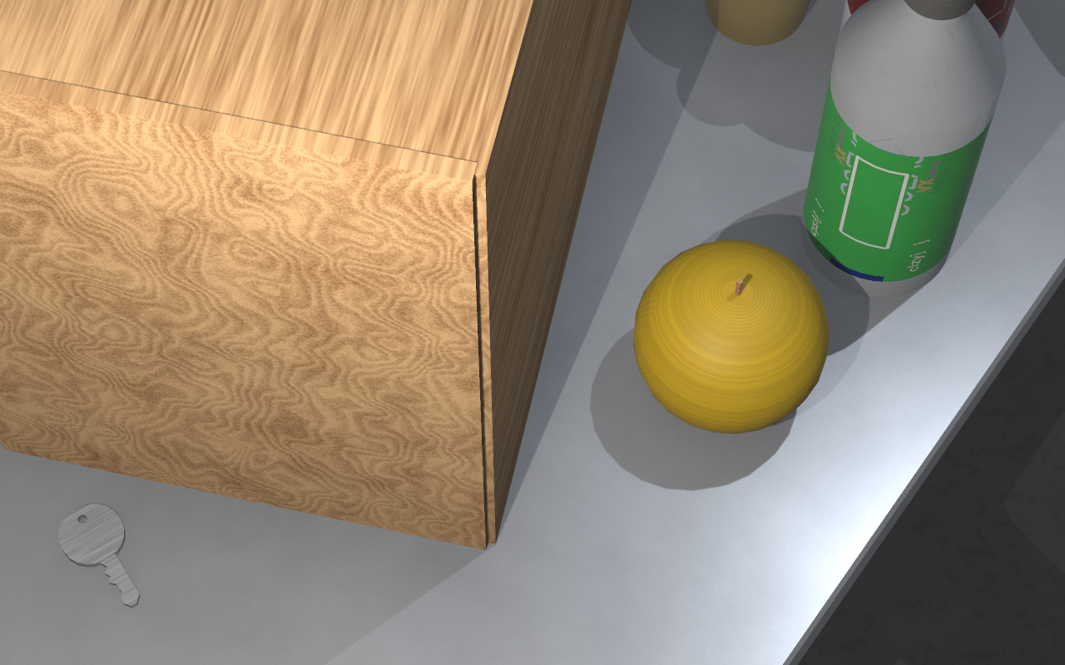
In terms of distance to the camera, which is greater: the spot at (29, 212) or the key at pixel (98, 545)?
key at pixel (98, 545)
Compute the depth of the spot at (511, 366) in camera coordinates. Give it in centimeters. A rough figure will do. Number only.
94
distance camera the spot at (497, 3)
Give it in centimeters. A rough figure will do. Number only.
78
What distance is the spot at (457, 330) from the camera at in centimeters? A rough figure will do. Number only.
84
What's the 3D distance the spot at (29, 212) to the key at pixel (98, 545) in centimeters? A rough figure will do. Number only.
22
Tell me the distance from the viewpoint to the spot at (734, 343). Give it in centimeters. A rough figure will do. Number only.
98
